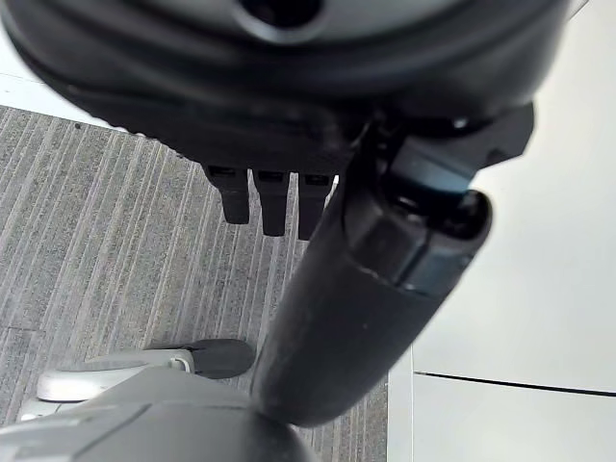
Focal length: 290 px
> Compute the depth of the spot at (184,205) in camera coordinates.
63.0 cm
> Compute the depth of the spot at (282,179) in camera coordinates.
11.4 cm
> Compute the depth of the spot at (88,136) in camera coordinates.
62.2 cm
